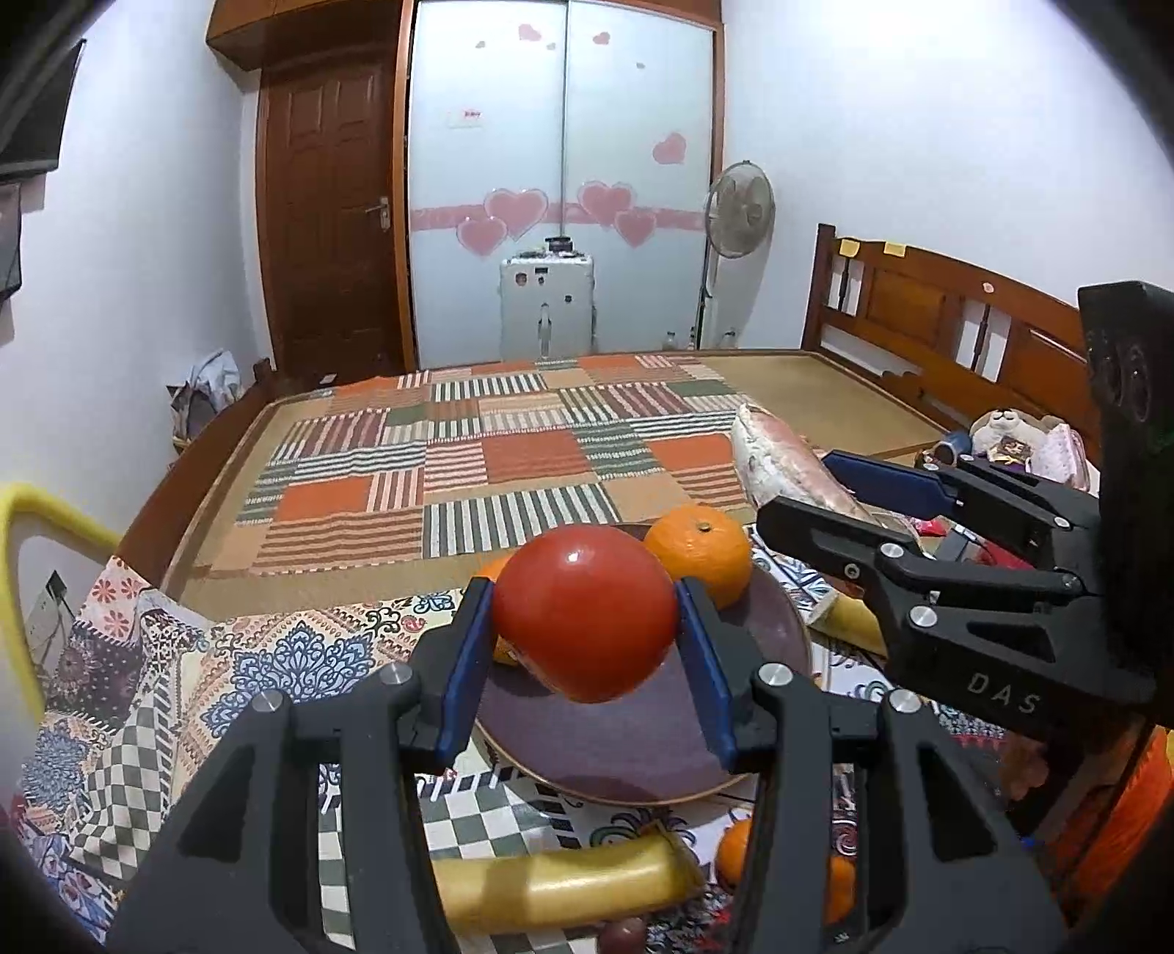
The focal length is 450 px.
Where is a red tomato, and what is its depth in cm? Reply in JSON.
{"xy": [585, 611], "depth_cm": 9.9}
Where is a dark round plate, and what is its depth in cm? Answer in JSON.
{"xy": [646, 756], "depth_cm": 18.1}
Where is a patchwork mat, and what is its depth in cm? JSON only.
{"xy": [507, 456], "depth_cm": 82.1}
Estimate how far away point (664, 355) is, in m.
1.39
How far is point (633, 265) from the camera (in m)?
2.02
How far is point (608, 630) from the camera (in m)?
0.10
